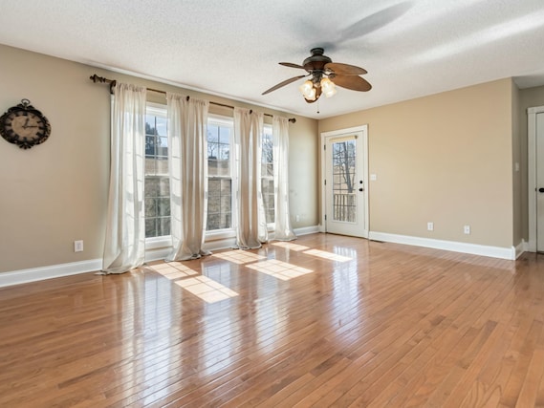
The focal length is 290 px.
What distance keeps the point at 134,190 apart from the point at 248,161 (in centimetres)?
195

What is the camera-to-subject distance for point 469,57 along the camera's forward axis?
3.41 m

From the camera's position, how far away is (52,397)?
1.50 metres

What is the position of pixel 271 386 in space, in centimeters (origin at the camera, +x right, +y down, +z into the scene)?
(0, 98, 157)

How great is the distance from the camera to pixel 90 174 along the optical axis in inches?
144

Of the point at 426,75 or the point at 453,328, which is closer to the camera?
the point at 453,328

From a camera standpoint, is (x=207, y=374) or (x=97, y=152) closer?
(x=207, y=374)

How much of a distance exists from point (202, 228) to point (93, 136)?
1.89 metres

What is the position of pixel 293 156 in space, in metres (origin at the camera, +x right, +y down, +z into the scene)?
(0.46, -1.00, 6.16)

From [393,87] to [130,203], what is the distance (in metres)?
4.10

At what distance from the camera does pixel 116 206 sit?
373 centimetres

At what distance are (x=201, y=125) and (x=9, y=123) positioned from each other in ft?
7.25

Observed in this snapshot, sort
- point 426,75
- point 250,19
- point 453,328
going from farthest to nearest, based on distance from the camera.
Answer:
point 426,75 > point 250,19 > point 453,328

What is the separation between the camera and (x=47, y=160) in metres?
3.38

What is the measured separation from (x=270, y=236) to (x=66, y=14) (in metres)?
4.26

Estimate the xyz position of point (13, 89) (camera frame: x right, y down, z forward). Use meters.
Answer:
(-2.78, -1.24, 3.19)

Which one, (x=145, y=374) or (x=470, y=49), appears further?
(x=470, y=49)

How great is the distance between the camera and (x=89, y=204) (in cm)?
367

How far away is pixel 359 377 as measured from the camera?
1630 mm

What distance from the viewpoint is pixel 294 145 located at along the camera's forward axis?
6.17 m

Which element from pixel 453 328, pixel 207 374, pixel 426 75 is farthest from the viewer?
pixel 426 75

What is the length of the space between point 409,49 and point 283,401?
3.47 metres

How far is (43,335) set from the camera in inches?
84.3
